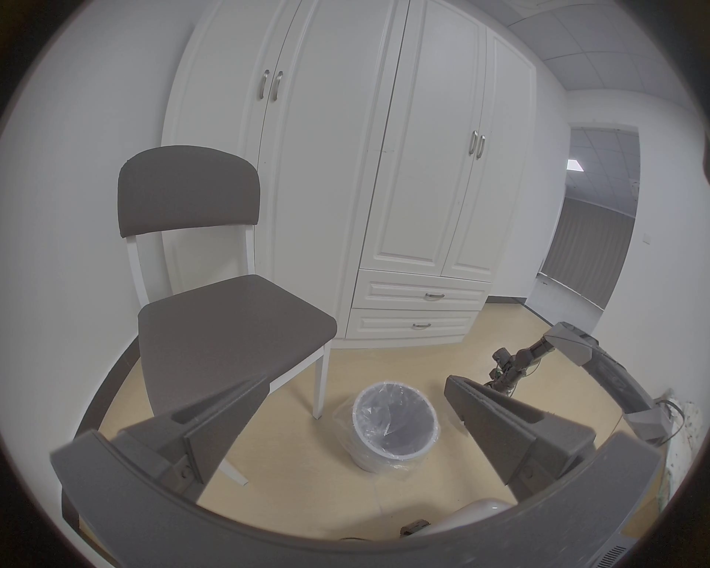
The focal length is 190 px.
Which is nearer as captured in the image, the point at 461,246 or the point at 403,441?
the point at 403,441

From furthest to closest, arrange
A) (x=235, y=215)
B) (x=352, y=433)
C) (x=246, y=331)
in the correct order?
(x=235, y=215), (x=352, y=433), (x=246, y=331)

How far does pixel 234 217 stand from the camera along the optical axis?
0.470 m

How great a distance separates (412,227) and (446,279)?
0.326 meters

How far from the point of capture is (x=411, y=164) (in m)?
0.613

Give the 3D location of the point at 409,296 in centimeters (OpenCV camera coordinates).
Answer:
(25.6, 5.2, 87.3)

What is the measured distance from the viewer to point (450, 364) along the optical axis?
3.141 ft

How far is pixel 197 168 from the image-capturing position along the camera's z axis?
1.124ft

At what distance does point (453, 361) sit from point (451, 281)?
0.478 metres

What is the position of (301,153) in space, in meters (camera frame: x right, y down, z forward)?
(-0.170, -0.427, 0.536)

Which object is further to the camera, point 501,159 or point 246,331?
point 501,159

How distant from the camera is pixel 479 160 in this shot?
2.091 feet

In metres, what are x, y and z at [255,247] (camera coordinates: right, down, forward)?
(-0.357, -0.135, 0.644)

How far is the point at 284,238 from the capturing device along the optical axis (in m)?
0.653

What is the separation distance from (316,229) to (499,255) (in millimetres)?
945

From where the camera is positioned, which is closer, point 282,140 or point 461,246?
point 282,140

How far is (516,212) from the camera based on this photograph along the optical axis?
781 millimetres

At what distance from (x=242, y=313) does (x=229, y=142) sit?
1.809 ft

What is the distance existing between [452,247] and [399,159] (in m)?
0.449

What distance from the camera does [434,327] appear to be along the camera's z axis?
3.307ft

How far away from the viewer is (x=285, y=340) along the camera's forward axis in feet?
1.141

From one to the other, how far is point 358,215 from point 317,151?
0.859 ft

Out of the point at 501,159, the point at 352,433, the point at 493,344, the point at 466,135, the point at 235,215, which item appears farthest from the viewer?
the point at 493,344
